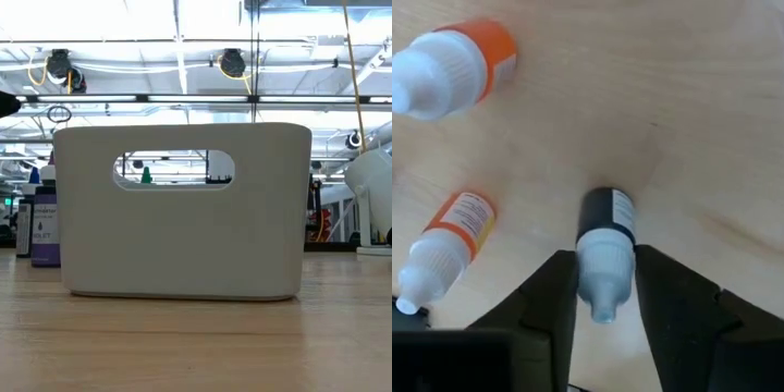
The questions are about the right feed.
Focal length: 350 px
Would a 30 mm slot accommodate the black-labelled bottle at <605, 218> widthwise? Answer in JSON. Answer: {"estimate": true}
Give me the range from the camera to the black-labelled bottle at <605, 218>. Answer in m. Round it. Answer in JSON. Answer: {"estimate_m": 0.11}
